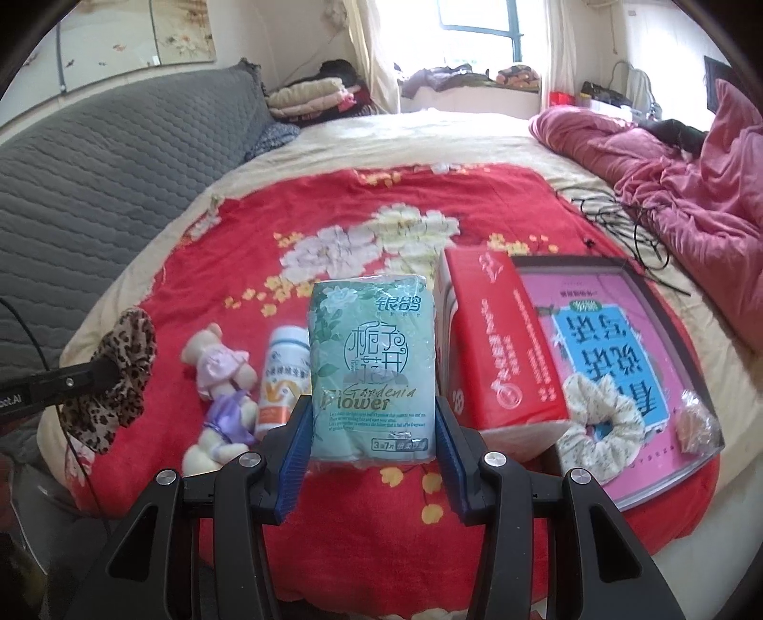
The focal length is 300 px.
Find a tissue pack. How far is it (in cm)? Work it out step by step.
Position in the image: (372, 328)
Endpoints: (370, 277), (374, 463)
Size in the image = √((374 - 370)² + (463 - 277)²) = 186 px
Physical size ≈ 7.7 cm
Distance = focal length × physical size / size in the image = 300 × 7.7 / 186 = 12.4 cm
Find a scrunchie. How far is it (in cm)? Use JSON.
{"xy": [592, 403], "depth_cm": 19.5}
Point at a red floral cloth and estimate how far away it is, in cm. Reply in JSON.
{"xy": [372, 541], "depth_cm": 17.1}
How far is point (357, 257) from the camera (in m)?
0.423
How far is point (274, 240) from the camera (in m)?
0.498
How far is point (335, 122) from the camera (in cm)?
143.1
